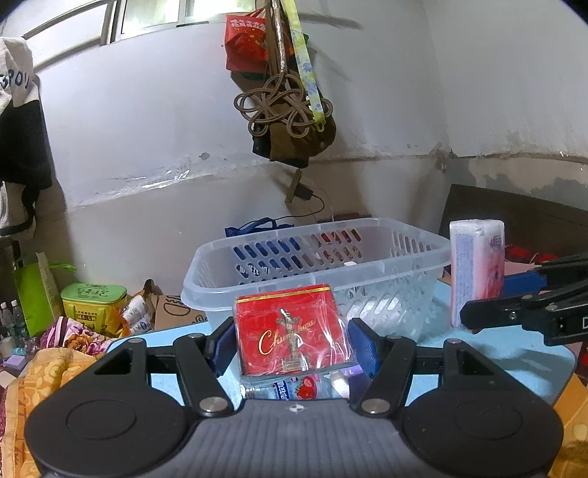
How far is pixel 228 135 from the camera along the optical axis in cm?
92.7

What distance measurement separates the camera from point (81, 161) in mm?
777

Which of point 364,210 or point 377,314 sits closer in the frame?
point 377,314

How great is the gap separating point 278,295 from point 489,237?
13.6 centimetres

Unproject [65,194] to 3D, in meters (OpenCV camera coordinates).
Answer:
(-0.912, -0.264, 0.786)

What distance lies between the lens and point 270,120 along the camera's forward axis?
2.447 ft

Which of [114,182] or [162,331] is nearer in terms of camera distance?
[162,331]

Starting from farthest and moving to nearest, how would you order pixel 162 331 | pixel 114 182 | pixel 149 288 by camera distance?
pixel 149 288 > pixel 114 182 > pixel 162 331

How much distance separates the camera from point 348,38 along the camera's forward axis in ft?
2.99

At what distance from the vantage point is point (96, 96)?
72.0 centimetres

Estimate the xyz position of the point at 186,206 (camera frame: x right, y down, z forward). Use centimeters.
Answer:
(-39.8, -20.3, 95.1)

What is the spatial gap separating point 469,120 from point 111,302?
1.74 m

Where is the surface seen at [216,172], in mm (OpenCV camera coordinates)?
(-287, -328, 953)

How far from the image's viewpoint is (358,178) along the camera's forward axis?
1.11 m

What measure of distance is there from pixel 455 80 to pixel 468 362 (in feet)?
4.99

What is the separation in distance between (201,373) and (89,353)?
0.91 meters

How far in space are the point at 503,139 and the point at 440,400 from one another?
1318mm

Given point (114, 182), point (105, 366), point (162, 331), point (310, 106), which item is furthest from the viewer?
point (114, 182)

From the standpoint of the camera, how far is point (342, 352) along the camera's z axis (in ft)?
0.42

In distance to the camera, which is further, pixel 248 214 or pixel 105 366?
pixel 248 214

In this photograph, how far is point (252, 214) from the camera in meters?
1.03

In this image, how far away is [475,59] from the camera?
2.655 ft

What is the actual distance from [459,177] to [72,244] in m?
1.81
